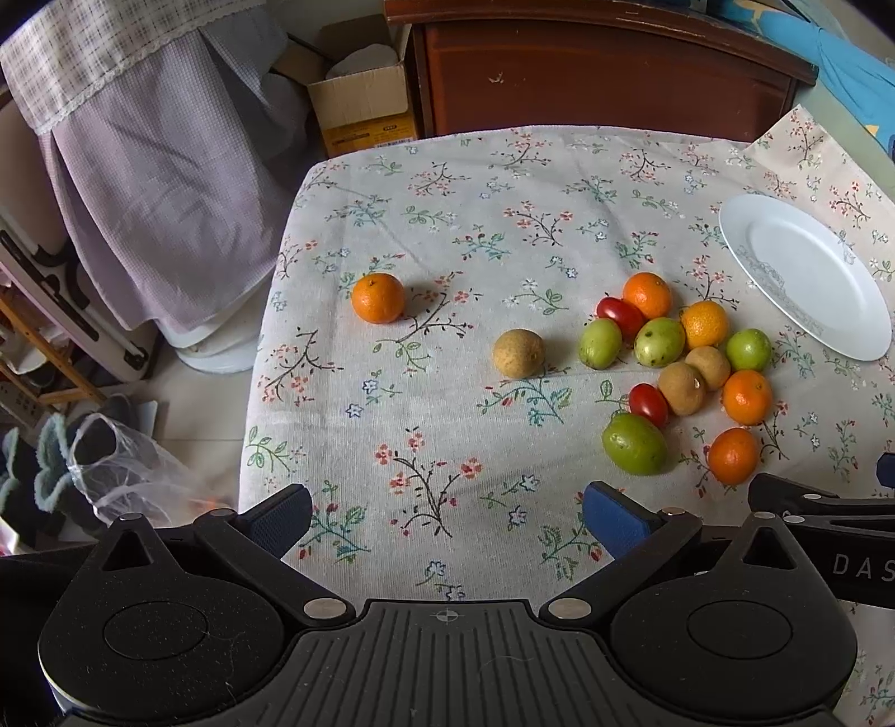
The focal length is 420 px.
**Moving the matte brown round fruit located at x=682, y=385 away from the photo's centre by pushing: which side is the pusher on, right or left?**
Left

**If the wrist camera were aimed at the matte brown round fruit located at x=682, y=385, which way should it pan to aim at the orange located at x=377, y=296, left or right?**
Left

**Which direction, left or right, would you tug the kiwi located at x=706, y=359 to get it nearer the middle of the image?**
Left

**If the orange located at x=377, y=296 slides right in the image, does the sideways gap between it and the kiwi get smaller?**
Yes

